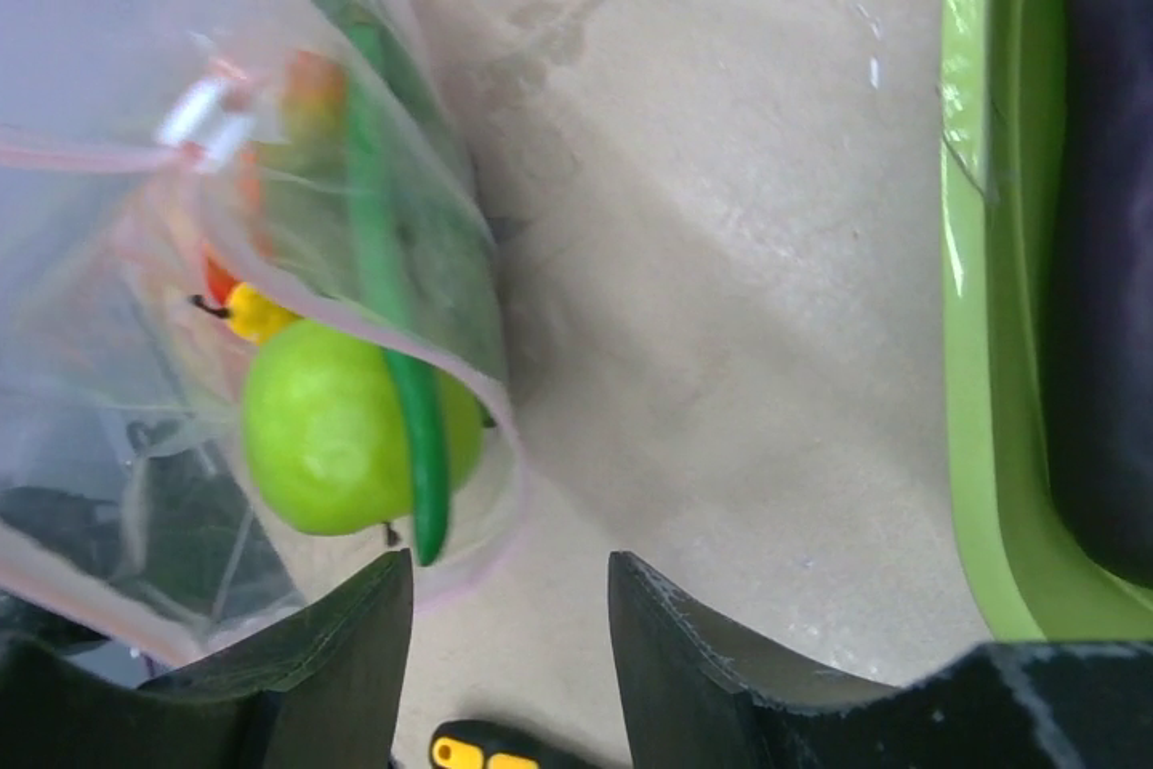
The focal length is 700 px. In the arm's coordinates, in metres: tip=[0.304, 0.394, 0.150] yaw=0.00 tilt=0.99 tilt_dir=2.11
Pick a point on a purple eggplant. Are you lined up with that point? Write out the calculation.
Purple eggplant: pixel (1113, 300)
Where the gripper would land, going straight down: (737, 509)
Offset right in the picture ≈ 0.107 m
Offset up in the picture ≈ 0.057 m
Picture right, in the arm's axes = (cos(yaw), sin(yaw)) = (cos(0.00), sin(0.00)) = (1.000, 0.000)
Picture up, in the arm's axes = (-sin(yaw), cos(yaw)) = (0.000, 1.000)
Move = offset right × picture right + offset up × picture up = 0.107 × (1.000, 0.000) + 0.057 × (0.000, 1.000) = (0.107, 0.057) m
Target = tip + move = (0.304, 0.394) + (0.107, 0.057) = (0.411, 0.451) m
Length of the move = √(0.107² + 0.057²) = 0.121 m
Lined up (within 0.02 m)? 0.121 ≥ 0.02, so no
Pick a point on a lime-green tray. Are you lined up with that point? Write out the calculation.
Lime-green tray: pixel (1048, 596)
Where the gripper would land, going straight down: (737, 509)
Offset right in the picture ≈ 0.092 m
Offset up in the picture ≈ -0.008 m
Picture right, in the arm's axes = (cos(yaw), sin(yaw)) = (cos(0.00), sin(0.00)) = (1.000, 0.000)
Picture up, in the arm's axes = (-sin(yaw), cos(yaw)) = (0.000, 1.000)
Move = offset right × picture right + offset up × picture up = 0.092 × (1.000, 0.000) + (-0.008) × (0.000, 1.000) = (0.092, -0.008) m
Target = tip + move = (0.304, 0.394) + (0.092, -0.008) = (0.396, 0.386) m
Length of the move = √(0.092² + (-0.008)²) = 0.092 m
Lined up (within 0.02 m)? 0.092 ≥ 0.02, so no
